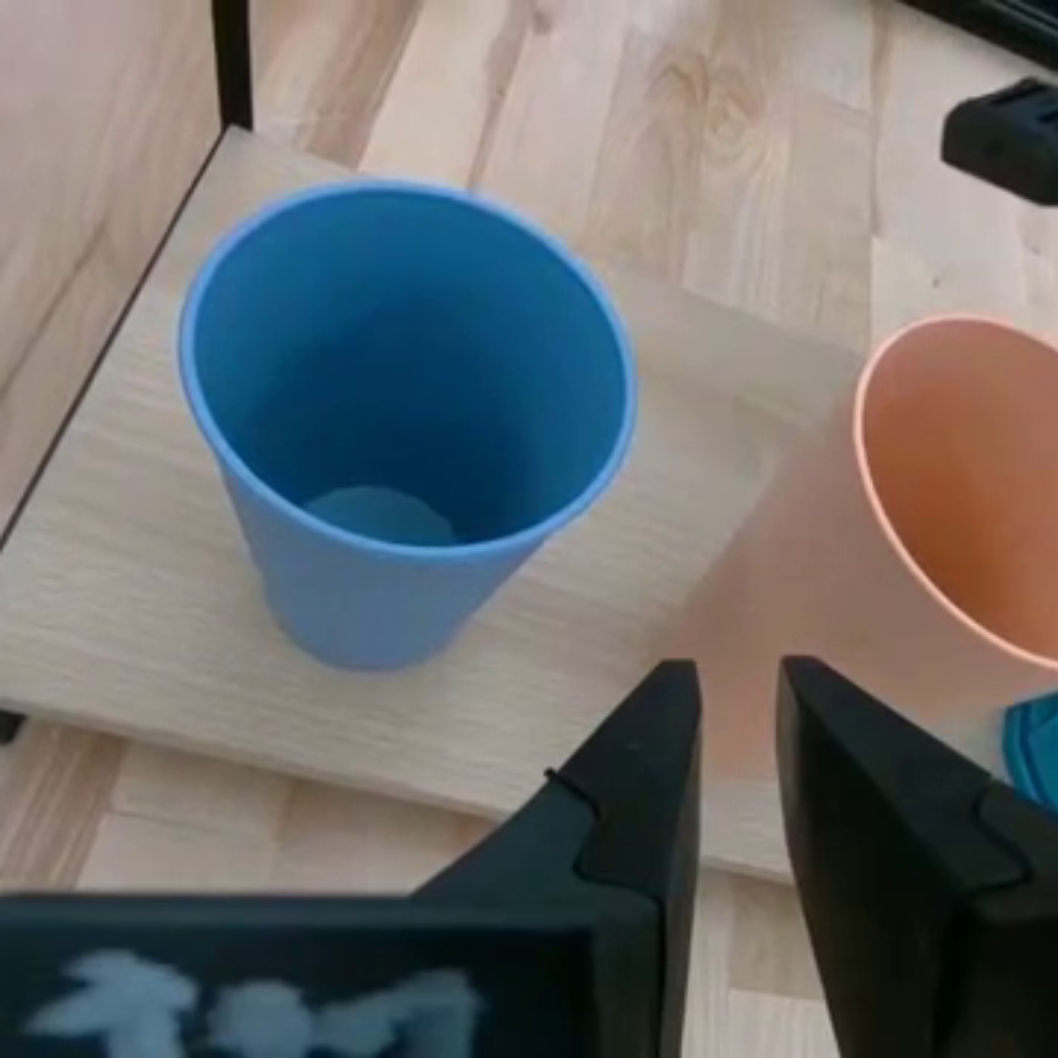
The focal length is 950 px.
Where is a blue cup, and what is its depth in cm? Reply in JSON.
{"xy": [407, 354], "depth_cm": 22.4}
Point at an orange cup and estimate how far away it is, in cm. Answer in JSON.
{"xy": [953, 556], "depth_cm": 23.6}
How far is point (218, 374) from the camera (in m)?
0.179
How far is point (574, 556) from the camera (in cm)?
28.3
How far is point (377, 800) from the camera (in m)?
0.277
